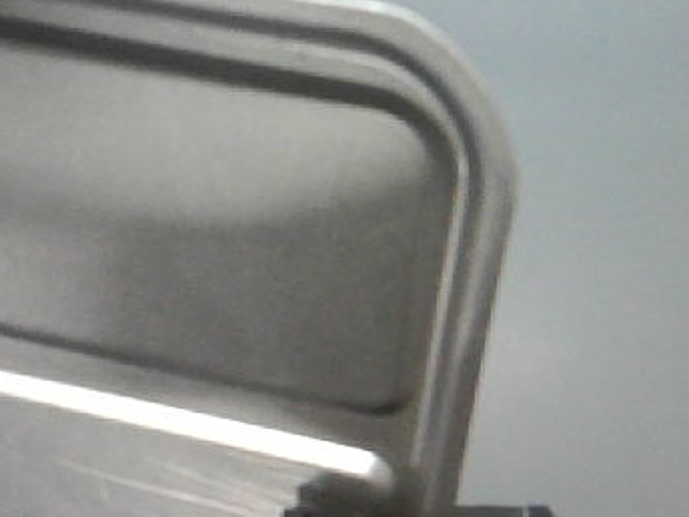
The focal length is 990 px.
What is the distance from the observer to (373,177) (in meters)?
0.117

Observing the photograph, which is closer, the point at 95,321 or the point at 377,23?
the point at 377,23

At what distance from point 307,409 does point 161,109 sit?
0.137 feet

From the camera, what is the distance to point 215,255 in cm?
12.5

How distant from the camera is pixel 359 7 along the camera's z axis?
0.108 meters

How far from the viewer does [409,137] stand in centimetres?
11.5

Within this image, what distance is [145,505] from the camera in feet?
0.446

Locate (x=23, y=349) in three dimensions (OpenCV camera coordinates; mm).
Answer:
(-43, 12, 136)

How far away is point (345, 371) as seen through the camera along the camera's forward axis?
0.126 meters

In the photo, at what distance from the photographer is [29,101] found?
0.415 ft

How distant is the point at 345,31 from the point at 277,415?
0.051 metres

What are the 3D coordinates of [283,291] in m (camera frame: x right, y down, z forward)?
(-0.008, 0.004, 0.124)

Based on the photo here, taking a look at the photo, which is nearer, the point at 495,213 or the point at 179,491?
the point at 495,213

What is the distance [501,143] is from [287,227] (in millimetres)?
29

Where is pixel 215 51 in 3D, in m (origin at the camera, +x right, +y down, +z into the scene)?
(-0.015, -0.024, 0.115)

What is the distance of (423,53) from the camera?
0.350 ft

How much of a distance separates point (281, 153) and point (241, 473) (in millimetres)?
43

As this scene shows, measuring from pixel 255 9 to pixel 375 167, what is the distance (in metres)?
0.022

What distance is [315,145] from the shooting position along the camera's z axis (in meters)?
0.118
